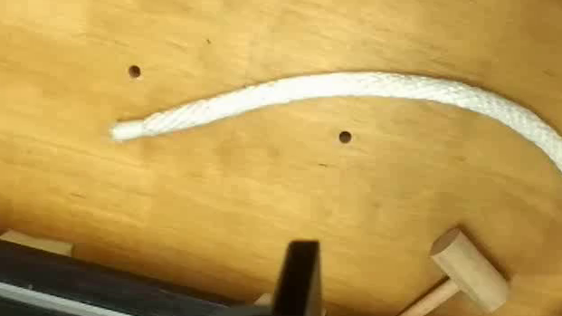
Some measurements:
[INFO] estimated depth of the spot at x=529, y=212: 0.47 metres
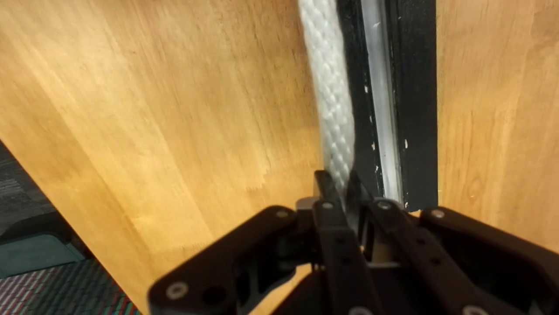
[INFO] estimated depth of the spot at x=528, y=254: 0.10 metres
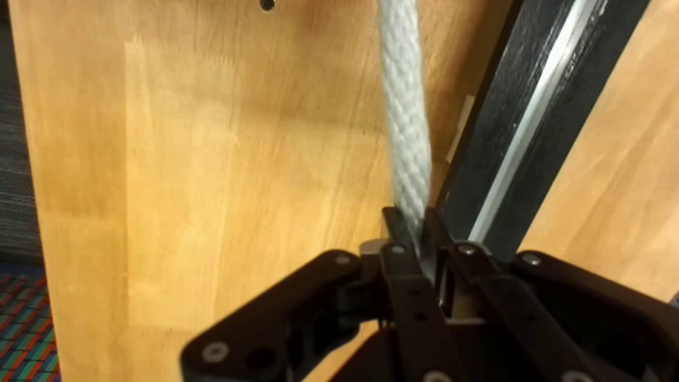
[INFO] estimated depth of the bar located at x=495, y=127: 0.24 metres
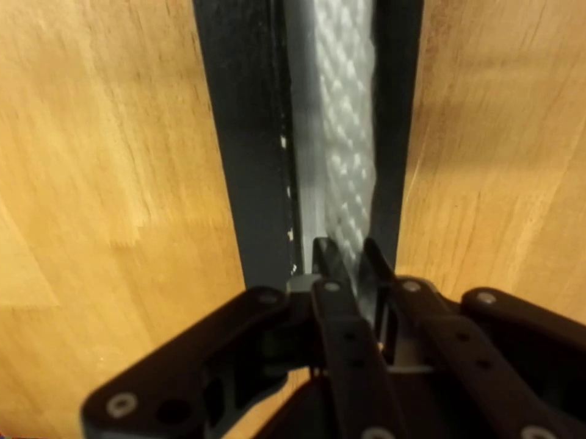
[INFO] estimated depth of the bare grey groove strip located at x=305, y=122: 0.16 metres
